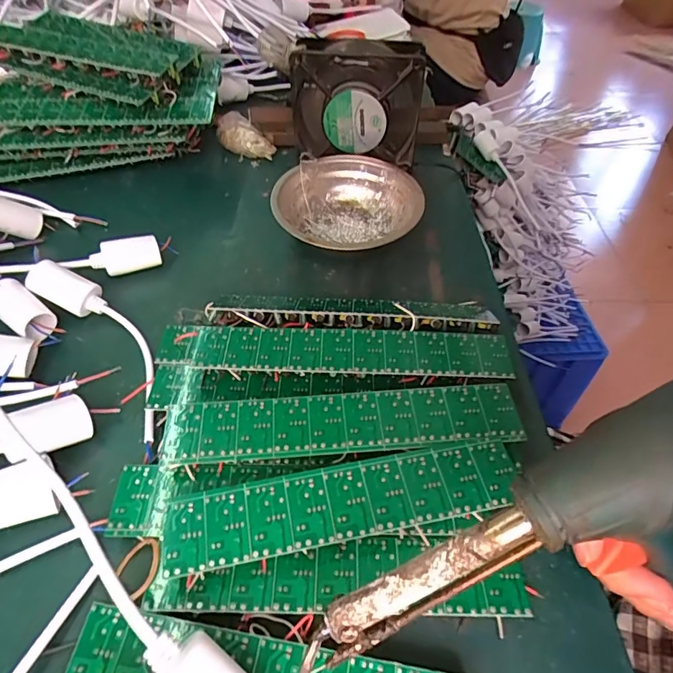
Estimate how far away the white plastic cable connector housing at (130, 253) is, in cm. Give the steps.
Edge pixels: (91, 263), (159, 248)
Real span: about 5.8 cm
Span in the image = sqrt((159 - 91)^2 + (263 - 248)^2) = 70 px
Focal length: about 470 px
Depth = focal length * real span / span in the image = 470 * 5.8 / 70 = 38.9 cm
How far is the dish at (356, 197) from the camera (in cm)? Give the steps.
Edge pixels: (269, 203), (425, 203)
Real span: about 13.9 cm
Span in the image = 425 - 269 = 156 px
Depth = focal length * real span / span in the image = 470 * 13.9 / 156 = 41.9 cm
